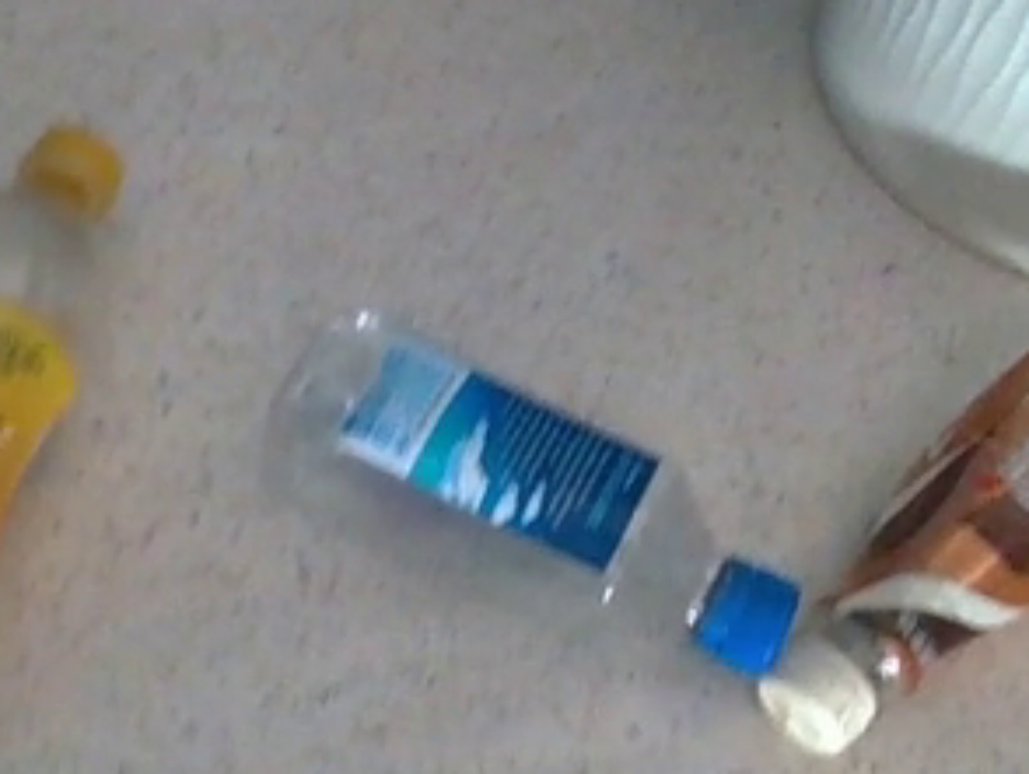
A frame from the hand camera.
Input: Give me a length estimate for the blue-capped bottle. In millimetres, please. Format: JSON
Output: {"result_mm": 162}
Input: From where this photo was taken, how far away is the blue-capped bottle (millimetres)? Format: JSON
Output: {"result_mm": 388}
